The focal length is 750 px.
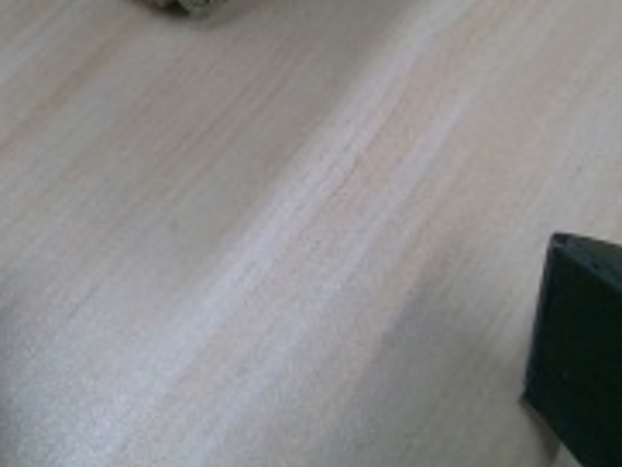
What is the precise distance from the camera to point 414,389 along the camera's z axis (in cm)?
11.1

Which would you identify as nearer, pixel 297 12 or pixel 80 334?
pixel 80 334

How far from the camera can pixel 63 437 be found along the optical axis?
0.320ft

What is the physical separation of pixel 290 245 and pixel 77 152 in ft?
0.125

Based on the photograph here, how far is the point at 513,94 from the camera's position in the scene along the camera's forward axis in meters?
0.140

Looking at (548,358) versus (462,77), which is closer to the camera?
(548,358)

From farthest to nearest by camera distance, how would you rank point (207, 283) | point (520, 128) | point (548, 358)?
point (520, 128) → point (207, 283) → point (548, 358)

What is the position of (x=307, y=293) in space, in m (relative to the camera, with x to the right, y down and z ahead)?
(-0.001, 0.009, 0.115)

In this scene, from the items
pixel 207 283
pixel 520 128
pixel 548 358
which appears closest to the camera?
pixel 548 358

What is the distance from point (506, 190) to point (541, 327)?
0.042 m

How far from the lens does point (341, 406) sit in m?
0.108

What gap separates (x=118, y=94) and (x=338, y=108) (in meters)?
0.038

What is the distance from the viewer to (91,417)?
10.0 centimetres

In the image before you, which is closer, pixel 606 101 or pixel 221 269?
pixel 221 269

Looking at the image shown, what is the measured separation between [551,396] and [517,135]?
4.9 centimetres

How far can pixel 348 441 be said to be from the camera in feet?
0.346

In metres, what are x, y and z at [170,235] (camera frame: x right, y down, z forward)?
(-0.022, 0.000, 0.115)

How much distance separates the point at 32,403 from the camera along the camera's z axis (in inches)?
3.89

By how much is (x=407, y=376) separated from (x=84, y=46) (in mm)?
78

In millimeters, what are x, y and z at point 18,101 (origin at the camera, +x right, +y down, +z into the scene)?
(-50, -23, 121)

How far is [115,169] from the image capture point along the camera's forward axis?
119 mm

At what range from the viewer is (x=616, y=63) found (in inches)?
5.82

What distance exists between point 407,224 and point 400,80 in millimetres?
29
